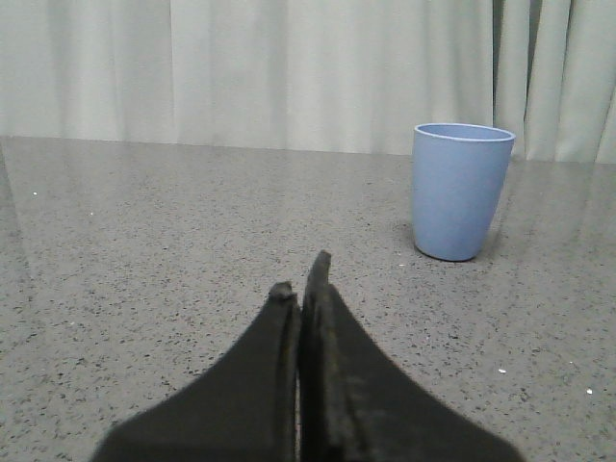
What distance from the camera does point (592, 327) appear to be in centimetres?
31.0

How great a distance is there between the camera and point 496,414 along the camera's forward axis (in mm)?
233

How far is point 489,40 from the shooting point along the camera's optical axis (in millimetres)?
716

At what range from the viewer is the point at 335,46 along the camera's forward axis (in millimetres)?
732

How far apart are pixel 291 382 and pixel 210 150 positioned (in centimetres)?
69.0

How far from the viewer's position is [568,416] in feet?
0.766

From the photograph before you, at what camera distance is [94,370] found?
0.249 m

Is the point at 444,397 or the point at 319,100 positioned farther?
the point at 319,100

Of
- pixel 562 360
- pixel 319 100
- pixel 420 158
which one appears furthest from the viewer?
pixel 319 100

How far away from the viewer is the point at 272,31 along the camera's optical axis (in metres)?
0.721

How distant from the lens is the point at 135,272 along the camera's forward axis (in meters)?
0.354

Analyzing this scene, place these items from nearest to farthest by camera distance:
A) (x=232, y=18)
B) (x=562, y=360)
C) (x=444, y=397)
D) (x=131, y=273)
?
(x=444, y=397), (x=562, y=360), (x=131, y=273), (x=232, y=18)

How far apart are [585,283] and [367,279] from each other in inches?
6.74

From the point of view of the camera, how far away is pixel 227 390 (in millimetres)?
70

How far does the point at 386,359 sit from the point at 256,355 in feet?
0.076

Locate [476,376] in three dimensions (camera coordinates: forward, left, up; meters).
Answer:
(0.259, -0.092, -0.091)

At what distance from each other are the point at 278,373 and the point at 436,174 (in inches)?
12.44

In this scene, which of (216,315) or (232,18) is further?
(232,18)

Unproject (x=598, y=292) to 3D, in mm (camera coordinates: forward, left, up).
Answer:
(359, -218, -62)

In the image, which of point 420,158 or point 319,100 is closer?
point 420,158

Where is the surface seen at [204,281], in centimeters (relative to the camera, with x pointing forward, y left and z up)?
(34.6, 7.6, -5.3)

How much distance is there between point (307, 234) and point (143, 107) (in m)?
0.449

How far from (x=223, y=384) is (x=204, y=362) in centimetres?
19.9
